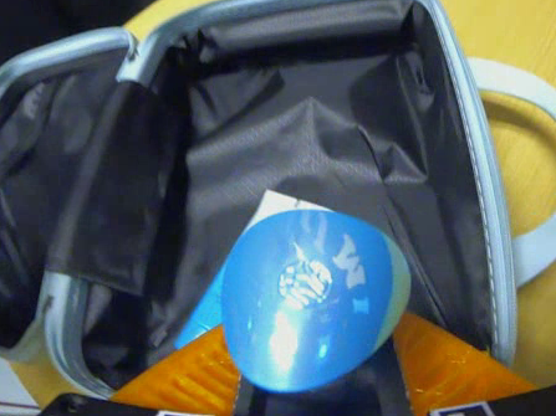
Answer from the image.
Compute the depth of the spot at pixel x=166, y=162 in camera coordinates. [inches] Roughly is fine. Leave out the unit.
11
Report the depth value at the blue bottle at x=299, y=299. [inches] Roughly is fine. Leave out the unit.
4
Compute the depth of the spot at pixel x=322, y=96 in camera coordinates. [inches] Roughly is fine. Leave out the unit.
12
Which is further off, the spot at pixel x=452, y=56 or the spot at pixel x=234, y=60?
spot at pixel x=234, y=60
In this image, which is closer: the spot at pixel x=525, y=297 or the spot at pixel x=299, y=80?
spot at pixel x=525, y=297
At what distance from the camera does the spot at pixel x=32, y=142 appear? [inches] Roughly is fine. Leave out the unit.
13
How distant is the blue bottle at x=299, y=299 from the spot at pixel x=525, y=297? [inches] Roughly is fine. Leave out the unit.
7
